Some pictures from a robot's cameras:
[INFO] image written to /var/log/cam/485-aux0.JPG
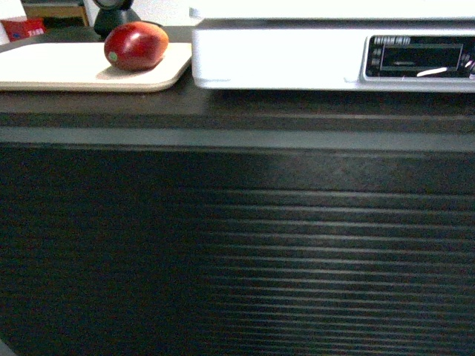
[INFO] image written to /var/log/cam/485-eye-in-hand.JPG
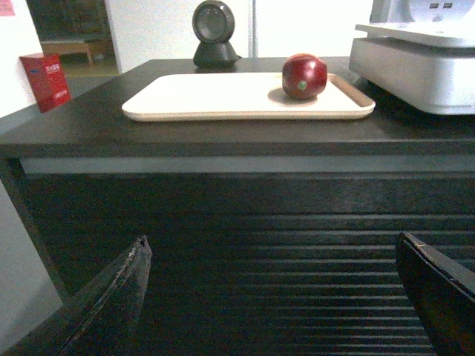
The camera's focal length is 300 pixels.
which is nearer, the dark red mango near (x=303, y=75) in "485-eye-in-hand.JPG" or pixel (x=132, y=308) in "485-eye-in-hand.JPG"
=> pixel (x=132, y=308) in "485-eye-in-hand.JPG"
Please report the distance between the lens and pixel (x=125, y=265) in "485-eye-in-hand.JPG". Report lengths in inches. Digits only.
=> 3.3
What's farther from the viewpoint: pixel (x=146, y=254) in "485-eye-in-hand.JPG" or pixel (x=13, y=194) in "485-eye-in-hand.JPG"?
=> pixel (x=13, y=194) in "485-eye-in-hand.JPG"
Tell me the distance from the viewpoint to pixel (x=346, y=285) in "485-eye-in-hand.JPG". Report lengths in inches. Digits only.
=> 15.1
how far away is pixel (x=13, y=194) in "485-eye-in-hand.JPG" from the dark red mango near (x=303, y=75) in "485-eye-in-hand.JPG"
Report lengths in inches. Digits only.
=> 14.7
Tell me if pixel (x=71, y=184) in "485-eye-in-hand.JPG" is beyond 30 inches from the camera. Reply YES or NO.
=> NO.
